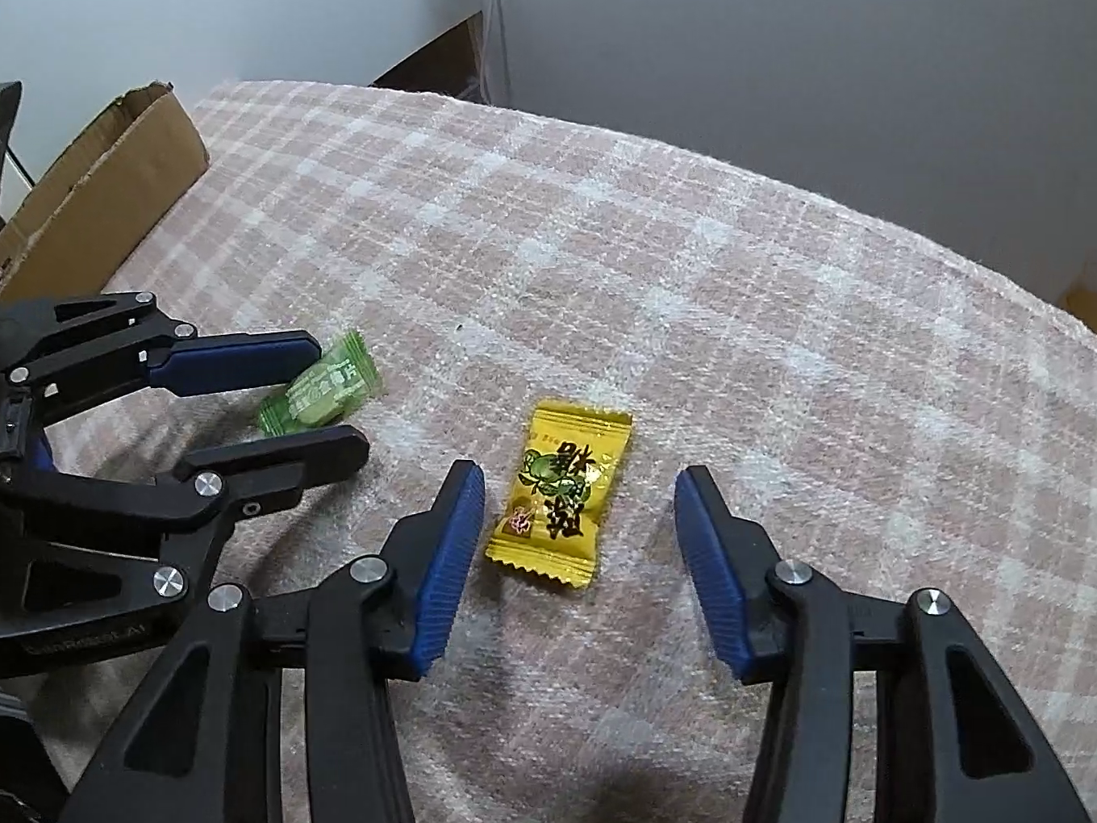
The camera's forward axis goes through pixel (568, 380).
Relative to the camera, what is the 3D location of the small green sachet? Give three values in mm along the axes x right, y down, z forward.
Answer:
(-74, 9, 147)
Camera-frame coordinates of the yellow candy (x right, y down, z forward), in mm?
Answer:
(-7, 43, 112)
